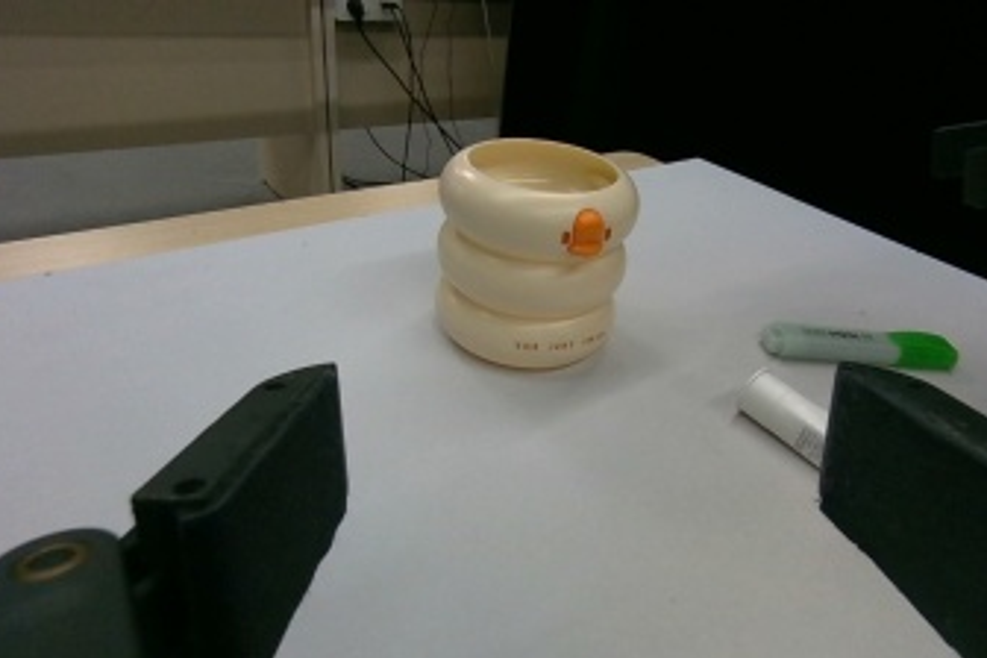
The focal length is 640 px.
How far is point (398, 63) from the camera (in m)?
1.790
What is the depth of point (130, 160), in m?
2.212
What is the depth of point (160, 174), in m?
2.132
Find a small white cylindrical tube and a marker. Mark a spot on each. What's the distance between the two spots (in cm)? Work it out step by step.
Small white cylindrical tube: at (791, 418), depth ≈ 30.5 cm
Marker: at (900, 348), depth ≈ 38.0 cm
Difference in the image plane ≈ 10.2 cm
Depth difference = 38.0 - 30.5 = 7.5 cm
Total distance = √(difference in the image plane² + depth difference²) = √(10.2² + 7.5²) = 12.7 cm
